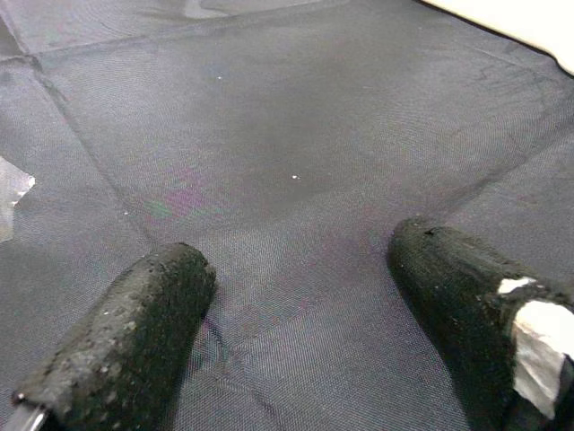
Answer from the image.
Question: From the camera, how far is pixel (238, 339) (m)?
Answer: 0.094 m.

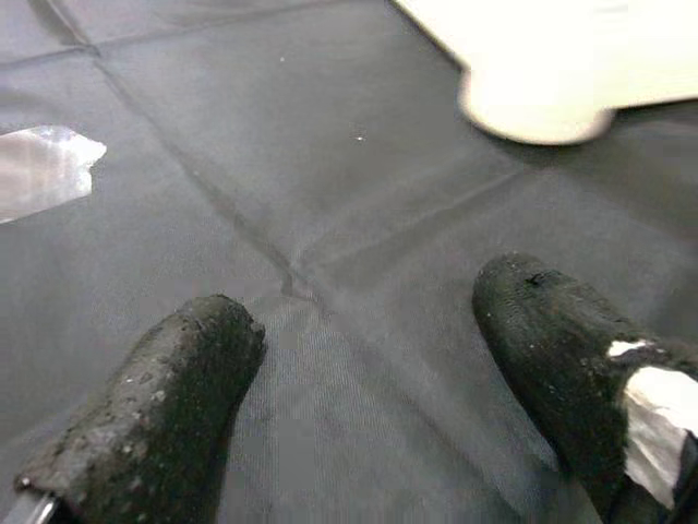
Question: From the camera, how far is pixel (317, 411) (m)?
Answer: 0.096 m.

